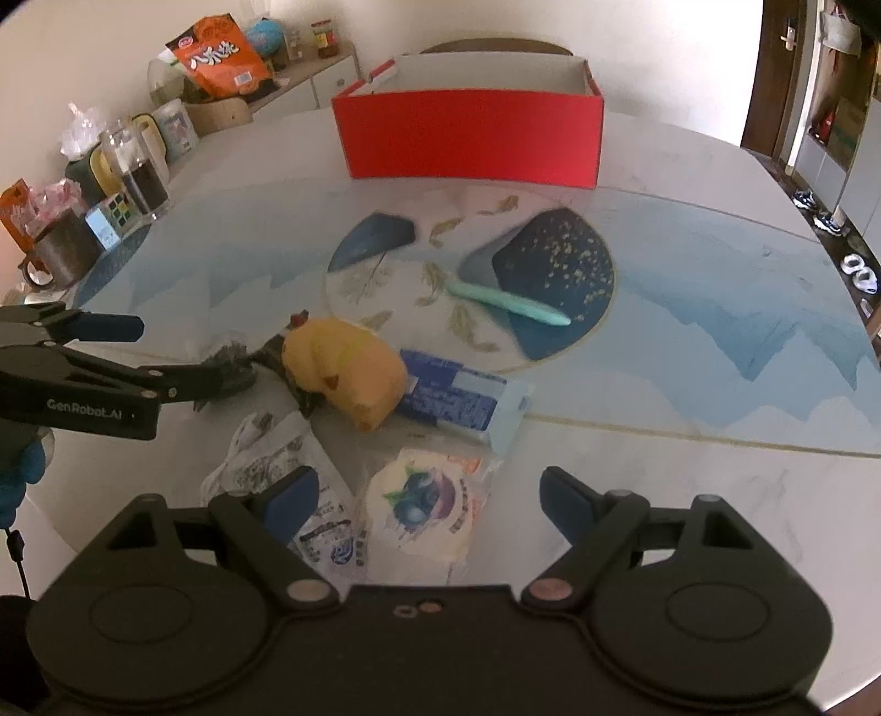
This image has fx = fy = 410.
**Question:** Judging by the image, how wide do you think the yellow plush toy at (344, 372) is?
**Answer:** Approximately 4.3 centimeters

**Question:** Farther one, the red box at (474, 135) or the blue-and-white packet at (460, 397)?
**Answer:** The red box

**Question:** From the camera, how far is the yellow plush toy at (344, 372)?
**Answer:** Approximately 20.3 centimeters

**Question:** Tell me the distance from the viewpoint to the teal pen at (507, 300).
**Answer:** Approximately 28.4 centimeters

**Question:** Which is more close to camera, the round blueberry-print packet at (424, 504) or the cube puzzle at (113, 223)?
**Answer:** The round blueberry-print packet

